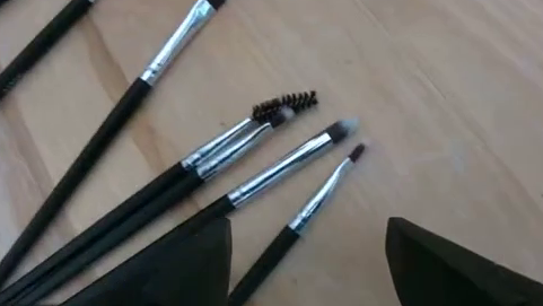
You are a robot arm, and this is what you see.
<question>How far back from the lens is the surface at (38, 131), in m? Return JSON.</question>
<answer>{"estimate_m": 0.148}</answer>
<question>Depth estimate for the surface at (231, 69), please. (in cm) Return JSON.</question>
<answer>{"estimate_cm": 13.7}</answer>
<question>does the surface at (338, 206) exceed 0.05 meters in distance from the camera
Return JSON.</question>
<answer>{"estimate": true}</answer>
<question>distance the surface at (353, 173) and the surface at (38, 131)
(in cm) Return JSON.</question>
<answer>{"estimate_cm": 12.7}</answer>
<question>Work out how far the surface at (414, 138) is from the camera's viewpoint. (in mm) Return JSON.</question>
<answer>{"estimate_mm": 118}</answer>
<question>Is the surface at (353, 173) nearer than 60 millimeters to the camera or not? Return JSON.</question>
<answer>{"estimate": false}</answer>
